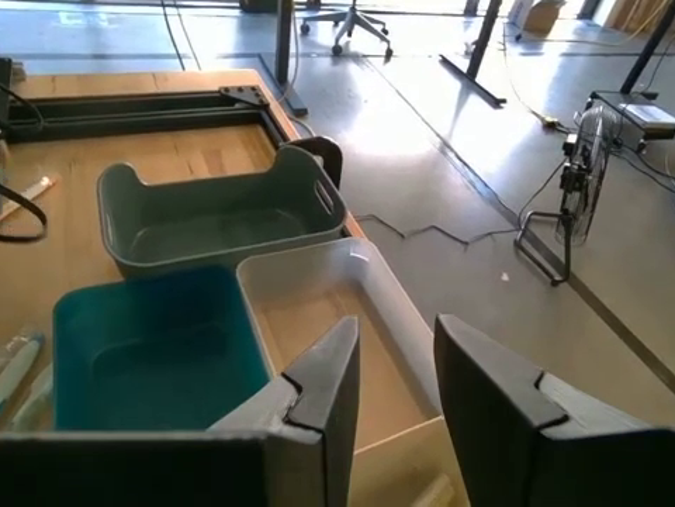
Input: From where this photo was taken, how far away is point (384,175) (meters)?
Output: 2.214 meters
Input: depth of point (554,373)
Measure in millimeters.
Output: 1485 millimeters
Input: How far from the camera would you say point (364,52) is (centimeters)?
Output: 334.8 centimeters
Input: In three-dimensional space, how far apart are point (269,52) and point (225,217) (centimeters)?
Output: 283.2 centimeters
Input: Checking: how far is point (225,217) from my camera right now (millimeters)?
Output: 504 millimeters
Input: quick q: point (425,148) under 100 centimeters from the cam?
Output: no
